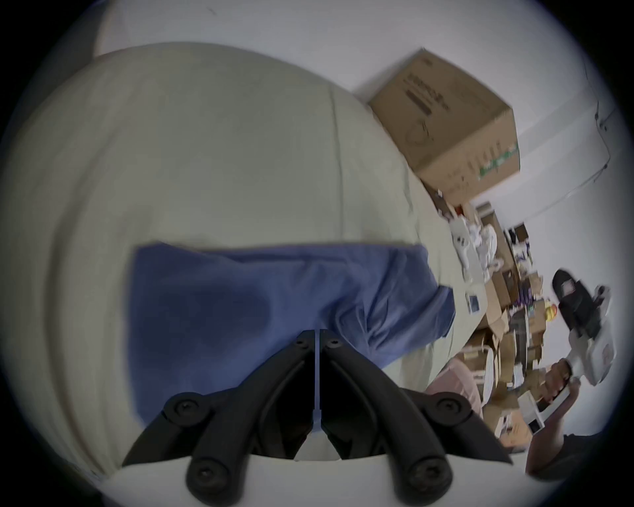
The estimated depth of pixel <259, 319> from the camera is 15 centimetres.
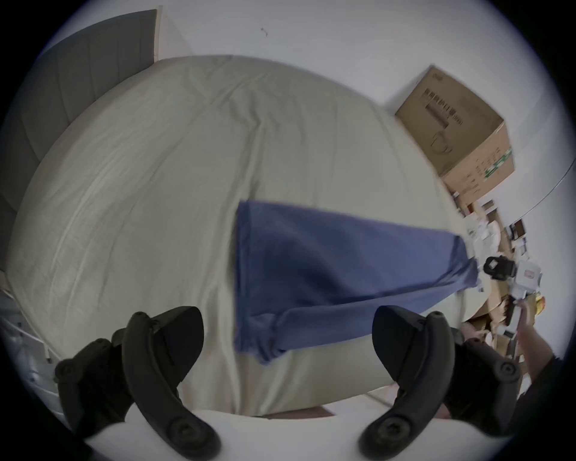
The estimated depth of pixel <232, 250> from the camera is 17 centimetres.
